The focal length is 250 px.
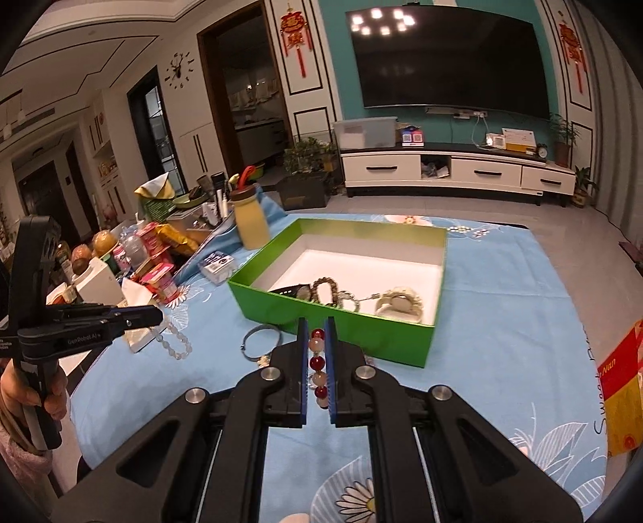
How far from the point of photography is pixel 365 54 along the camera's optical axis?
143.3 cm

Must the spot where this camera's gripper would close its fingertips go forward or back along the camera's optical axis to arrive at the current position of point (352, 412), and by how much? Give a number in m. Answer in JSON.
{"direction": "back", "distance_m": 0.068}

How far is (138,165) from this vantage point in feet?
9.429

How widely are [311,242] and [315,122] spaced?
6.206 feet

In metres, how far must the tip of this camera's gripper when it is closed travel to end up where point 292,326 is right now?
0.193

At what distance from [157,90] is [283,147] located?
224.5cm

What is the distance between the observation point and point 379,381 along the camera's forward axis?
0.069 metres

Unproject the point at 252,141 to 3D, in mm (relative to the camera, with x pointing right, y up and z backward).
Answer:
(-911, 1680, -3077)

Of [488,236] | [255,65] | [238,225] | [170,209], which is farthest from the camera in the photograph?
[255,65]

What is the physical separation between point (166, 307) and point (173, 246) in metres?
0.180

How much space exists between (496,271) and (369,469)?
0.358 m

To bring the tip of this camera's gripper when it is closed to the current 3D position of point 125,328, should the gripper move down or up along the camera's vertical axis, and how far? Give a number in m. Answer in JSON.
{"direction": "down", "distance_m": 0.021}

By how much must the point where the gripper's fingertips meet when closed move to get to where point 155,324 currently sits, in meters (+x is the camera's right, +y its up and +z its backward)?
(-0.156, -0.023, -0.065)

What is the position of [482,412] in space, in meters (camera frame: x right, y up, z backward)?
(0.169, -0.155, -0.176)

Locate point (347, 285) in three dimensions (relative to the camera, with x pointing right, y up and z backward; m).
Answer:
(0.046, -0.038, -0.393)

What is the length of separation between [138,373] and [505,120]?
2.497 meters

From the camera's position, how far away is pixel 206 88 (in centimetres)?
201.0

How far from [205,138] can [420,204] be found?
2.400 m

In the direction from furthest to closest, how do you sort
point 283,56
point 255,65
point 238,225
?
point 255,65
point 283,56
point 238,225

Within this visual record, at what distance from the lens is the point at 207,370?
0.290m

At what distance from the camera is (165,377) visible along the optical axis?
283mm

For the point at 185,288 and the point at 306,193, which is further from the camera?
the point at 306,193

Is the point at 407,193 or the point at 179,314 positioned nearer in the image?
the point at 179,314

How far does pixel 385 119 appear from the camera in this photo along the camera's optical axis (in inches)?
59.67

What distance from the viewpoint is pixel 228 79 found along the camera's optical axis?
3.140 meters

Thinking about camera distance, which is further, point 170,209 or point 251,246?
point 170,209

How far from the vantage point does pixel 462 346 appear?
253 mm
